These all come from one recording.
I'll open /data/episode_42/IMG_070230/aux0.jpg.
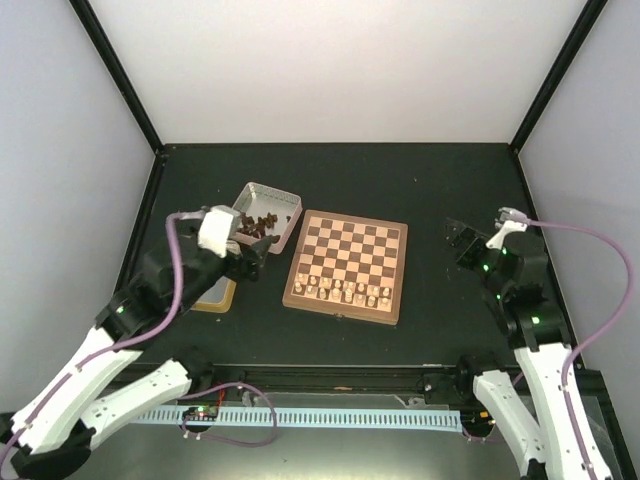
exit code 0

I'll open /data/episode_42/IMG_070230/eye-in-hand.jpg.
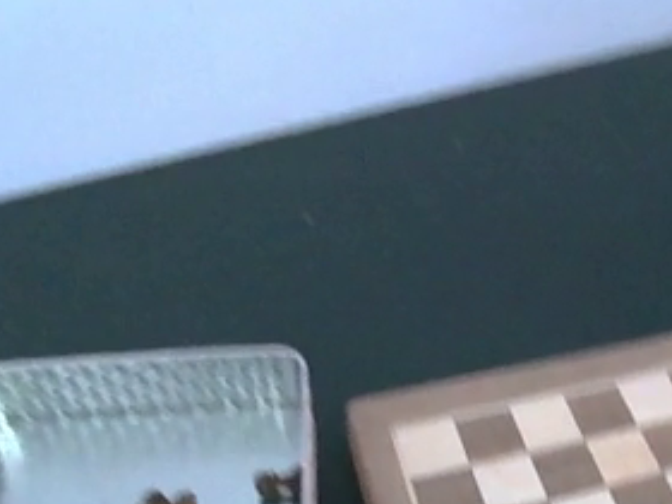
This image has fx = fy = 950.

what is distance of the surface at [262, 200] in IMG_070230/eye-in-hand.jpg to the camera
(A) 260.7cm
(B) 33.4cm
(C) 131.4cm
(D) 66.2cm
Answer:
(D) 66.2cm
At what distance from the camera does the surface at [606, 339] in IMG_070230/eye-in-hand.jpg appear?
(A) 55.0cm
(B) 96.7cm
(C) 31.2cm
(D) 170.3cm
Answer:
(A) 55.0cm
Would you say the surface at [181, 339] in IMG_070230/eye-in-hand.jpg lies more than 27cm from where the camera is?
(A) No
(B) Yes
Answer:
(B) Yes
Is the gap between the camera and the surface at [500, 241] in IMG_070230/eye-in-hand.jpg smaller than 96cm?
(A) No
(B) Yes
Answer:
(B) Yes
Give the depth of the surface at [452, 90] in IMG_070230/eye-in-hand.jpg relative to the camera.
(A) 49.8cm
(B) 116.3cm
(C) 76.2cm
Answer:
(C) 76.2cm
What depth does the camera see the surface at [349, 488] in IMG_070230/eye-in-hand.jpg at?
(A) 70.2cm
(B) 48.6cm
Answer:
(B) 48.6cm
